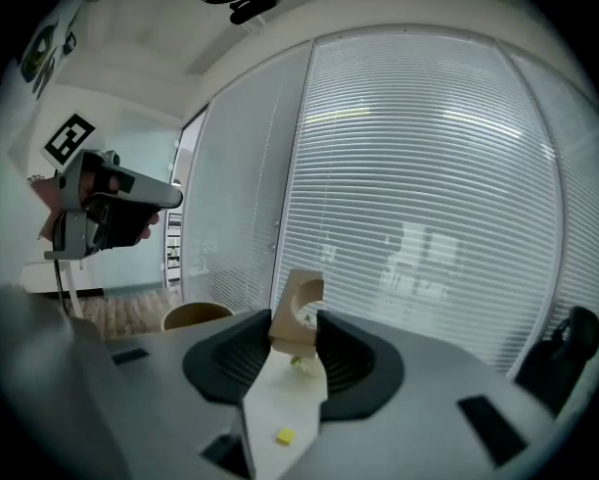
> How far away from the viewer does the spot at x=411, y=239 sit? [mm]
That's 364mm.
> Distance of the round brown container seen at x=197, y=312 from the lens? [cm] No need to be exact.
Roughly 34cm from the viewpoint.
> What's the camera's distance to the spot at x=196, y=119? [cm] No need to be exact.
126cm or so.
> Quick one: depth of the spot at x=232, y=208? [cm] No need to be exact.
It's about 74cm away.
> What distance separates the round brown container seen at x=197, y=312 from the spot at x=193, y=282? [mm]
It's about 886mm.
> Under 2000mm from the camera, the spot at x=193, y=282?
Yes
